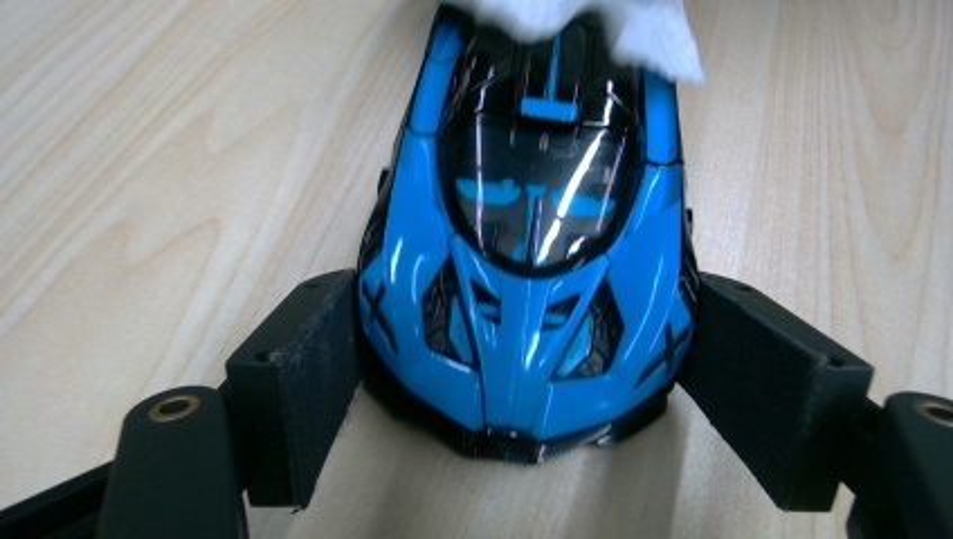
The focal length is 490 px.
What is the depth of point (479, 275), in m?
0.082
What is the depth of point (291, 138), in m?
0.137
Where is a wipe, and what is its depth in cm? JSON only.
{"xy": [650, 37], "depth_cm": 9.8}
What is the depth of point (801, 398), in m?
0.065
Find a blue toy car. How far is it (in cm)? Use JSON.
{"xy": [527, 275], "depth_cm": 8.1}
